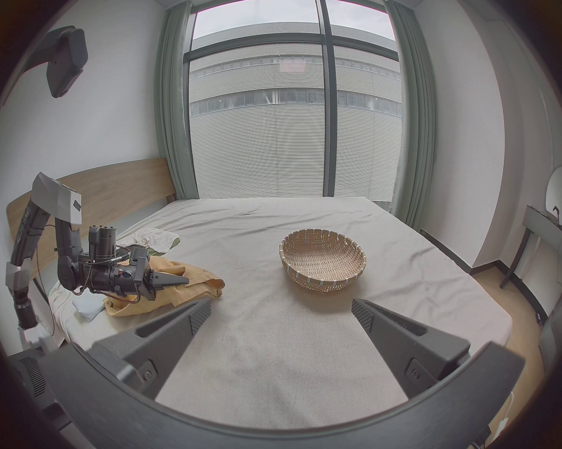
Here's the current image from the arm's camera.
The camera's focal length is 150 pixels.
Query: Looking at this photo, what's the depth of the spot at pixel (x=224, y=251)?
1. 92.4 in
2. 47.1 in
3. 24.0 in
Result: 3. 24.0 in
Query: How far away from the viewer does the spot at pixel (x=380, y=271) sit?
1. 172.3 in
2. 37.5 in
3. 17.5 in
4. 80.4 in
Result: 3. 17.5 in
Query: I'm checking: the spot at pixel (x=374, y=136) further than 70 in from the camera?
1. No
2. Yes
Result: 1. No
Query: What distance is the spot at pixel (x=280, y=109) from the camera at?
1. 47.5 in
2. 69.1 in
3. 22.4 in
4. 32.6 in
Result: 1. 47.5 in
